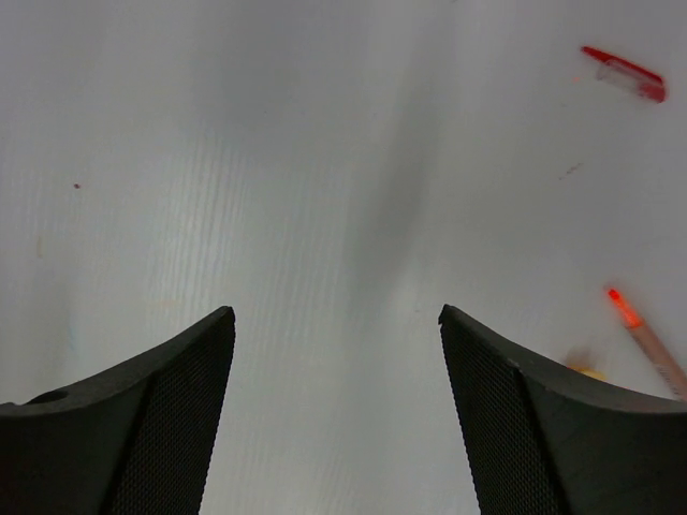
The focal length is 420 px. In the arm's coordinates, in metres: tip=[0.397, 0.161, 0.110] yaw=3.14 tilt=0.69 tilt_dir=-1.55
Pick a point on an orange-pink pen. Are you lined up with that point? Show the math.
Orange-pink pen: at (638, 327)
Where the gripper would land if lowered vertically: (341, 264)
Error right in the image ≈ 0.179 m
Error up in the image ≈ -0.040 m
Image right, in the arm's axes = (cos(yaw), sin(yaw)) = (cos(3.14), sin(3.14)) = (-1.000, 0.002)
Image up, in the arm's axes = (-sin(yaw), cos(yaw)) = (-0.002, -1.000)
Move = error right × image right + error up × image up = 0.179 × (-1.000, 0.002) + (-0.040) × (-0.002, -1.000) = (-0.179, 0.040) m
Target = tip + move = (0.397, 0.161) + (-0.179, 0.040) = (0.218, 0.201) m
Distance to move = √((-0.179)² + 0.040²) = 0.183 m
Lined up (within 0.02 m)? 0.183 ≥ 0.02, so no
